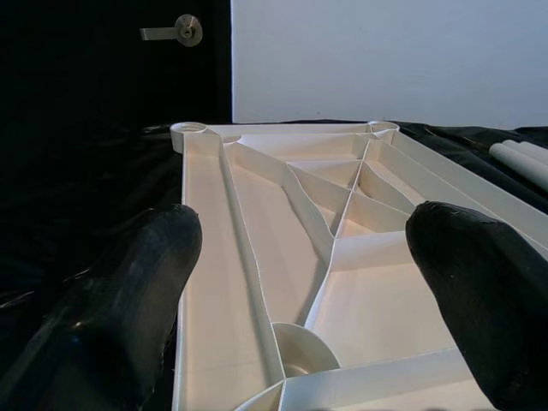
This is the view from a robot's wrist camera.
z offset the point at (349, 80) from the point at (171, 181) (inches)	13.4
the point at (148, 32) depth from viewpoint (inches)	29.0
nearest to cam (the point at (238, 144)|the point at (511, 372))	point at (511, 372)
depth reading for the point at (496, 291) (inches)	2.6
